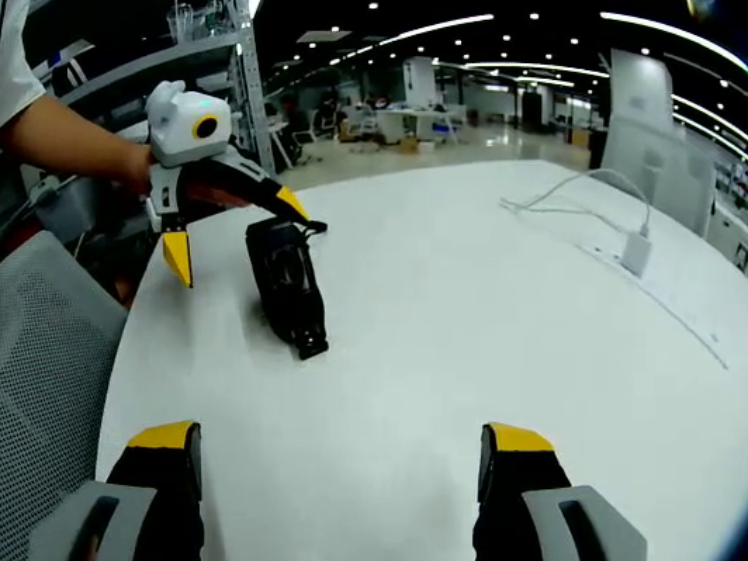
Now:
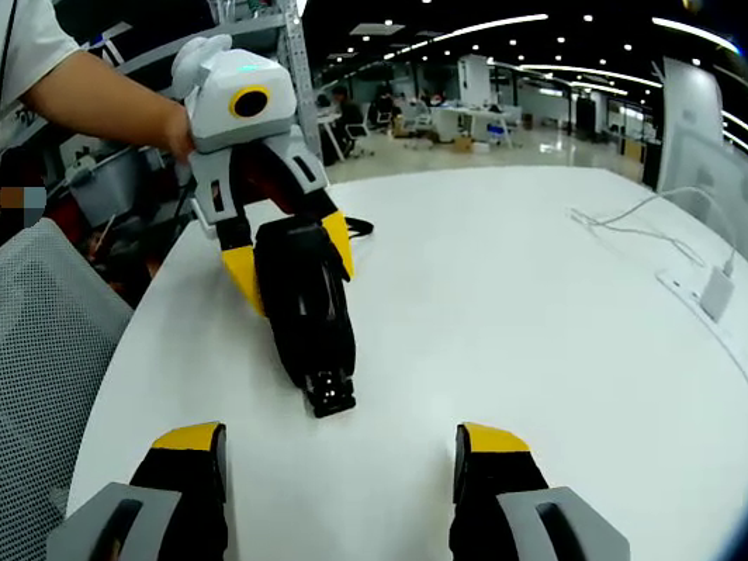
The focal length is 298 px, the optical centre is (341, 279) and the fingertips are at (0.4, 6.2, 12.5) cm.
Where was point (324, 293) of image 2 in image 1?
[301, 268]
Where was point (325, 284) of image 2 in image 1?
[299, 264]
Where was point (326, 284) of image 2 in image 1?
[300, 264]
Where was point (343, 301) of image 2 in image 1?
[313, 276]
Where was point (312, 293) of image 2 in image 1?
[294, 265]
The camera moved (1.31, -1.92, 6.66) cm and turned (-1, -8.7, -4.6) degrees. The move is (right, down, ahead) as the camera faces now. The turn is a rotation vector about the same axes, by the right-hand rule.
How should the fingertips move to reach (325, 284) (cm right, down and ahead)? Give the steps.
Match in image 1: (299, 264)
Lens distortion: small
Corrected for the turn = (299, 264) rotated by (1, 8.7, 4.6) degrees = (346, 257)
Shift in y = 257 − 284 = -27 px
Pixels from centre = 257 − 279 = -22 px
Depth = (focal length × move down − pixels from centre × move ahead) ÷ shift = (298 × (-1.92) − (-22) × 6.66) ÷ (-27) = (-572.16 − (-146.52)) ÷ (-27) = -425.64 ÷ (-27) = 15.8 cm
Right of the camera = (x − centre x) × depth ÷ focal length = (325 − 341) × 15.8 ÷ 298 = -0.8 cm
Down from the camera = (y − centre y) × depth ÷ focal length = (284 − 279) × 15.8 ÷ 298 = 0.3 cm
Offset = (right, down, depth) − fingertips = (-0.8, 0.3, 15.8) − (0.4, 6.2, 12.5) = (-1.2, -5.9, 3.3) cm
If I closed now, would that point be between the fingertips? no
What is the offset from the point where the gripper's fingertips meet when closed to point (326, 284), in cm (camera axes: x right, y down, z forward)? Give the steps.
Match in image 1: (300, 264)
Lens distortion: small
Corrected for the turn = (300, 264) rotated by (1, 8.7, 4.6) degrees = (347, 258)
Shift in y = 258 − 284 = -26 px
Pixels from centre = 258 − 279 = -21 px
Depth = (focal length × move down − pixels from centre × move ahead) ÷ shift = (298 × (-1.92) − (-21) × 6.66) ÷ (-26) = (-572.16 − (-139.86)) ÷ (-26) = -432.3 ÷ (-26) = 16.6 cm
Right of the camera = (x − centre x) × depth ÷ focal length = (326 − 341) × 16.6 ÷ 298 = -0.8 cm
Down from the camera = (y − centre y) × depth ÷ focal length = (284 − 279) × 16.6 ÷ 298 = 0.3 cm
Offset = (right, down, depth) − fingertips = (-0.8, 0.3, 16.6) − (0.4, 6.2, 12.5) = (-1.2, -5.9, 4.1) cm
If I closed now, would that point be between the fingertips? no
